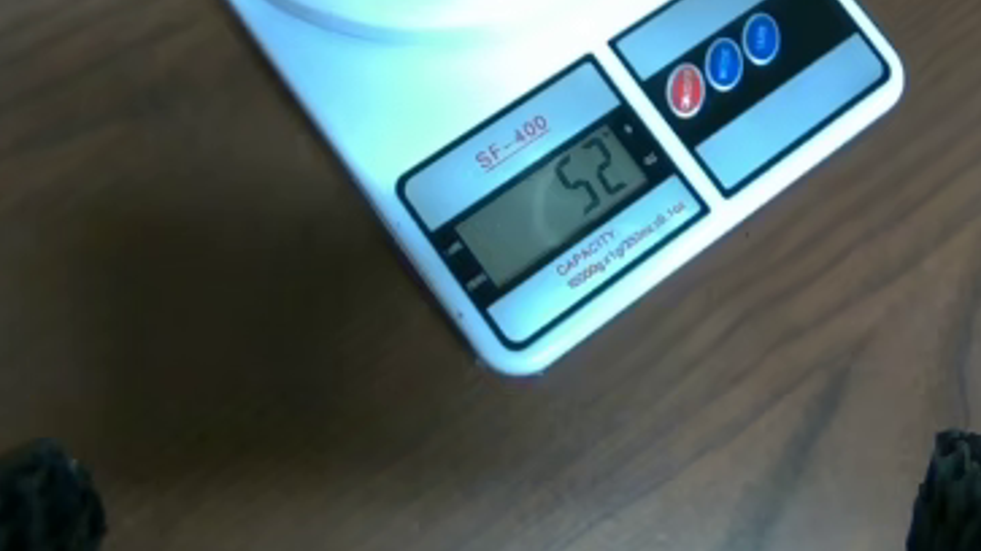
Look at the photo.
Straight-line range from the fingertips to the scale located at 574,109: 160mm.
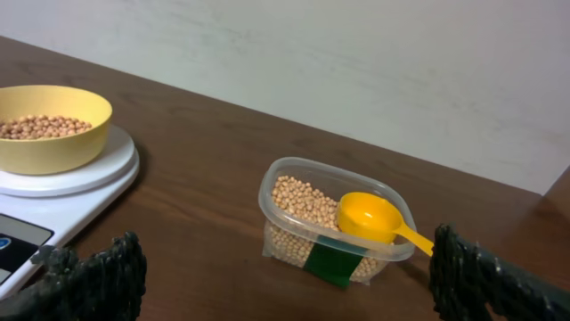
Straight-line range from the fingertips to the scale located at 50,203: 278mm.
